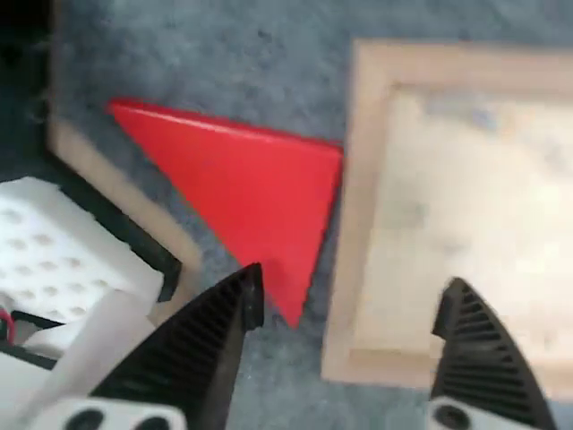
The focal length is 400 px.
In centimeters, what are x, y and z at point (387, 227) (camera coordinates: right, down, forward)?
(3.2, 0.4, 13.9)

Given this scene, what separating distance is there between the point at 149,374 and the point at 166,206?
6.6cm

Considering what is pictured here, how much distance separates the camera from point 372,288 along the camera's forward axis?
150 mm

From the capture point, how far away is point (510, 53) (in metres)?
0.113

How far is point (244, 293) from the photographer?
0.114m

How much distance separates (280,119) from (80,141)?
64mm

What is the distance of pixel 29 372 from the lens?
12.0 centimetres

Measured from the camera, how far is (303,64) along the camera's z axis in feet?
0.379

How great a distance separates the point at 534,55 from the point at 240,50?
0.270 ft

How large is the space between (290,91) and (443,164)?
0.174 feet

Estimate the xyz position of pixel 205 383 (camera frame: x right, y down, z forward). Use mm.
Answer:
(-18, 34, 83)

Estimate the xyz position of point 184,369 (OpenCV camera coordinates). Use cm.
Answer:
(-2.3, 3.2, 8.5)

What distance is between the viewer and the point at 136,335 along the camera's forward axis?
0.429 feet

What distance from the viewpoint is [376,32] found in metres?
0.112

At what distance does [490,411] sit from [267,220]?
3.27 inches

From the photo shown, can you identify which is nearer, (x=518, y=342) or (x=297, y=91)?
(x=297, y=91)

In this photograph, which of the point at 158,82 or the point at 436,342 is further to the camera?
the point at 436,342

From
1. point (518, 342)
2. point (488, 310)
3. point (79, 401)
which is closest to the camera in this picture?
point (79, 401)

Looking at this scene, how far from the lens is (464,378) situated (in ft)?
0.274

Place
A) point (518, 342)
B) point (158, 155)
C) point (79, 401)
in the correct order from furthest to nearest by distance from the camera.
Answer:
1. point (518, 342)
2. point (158, 155)
3. point (79, 401)

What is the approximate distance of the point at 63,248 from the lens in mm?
126

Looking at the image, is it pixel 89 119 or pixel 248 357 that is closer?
pixel 89 119
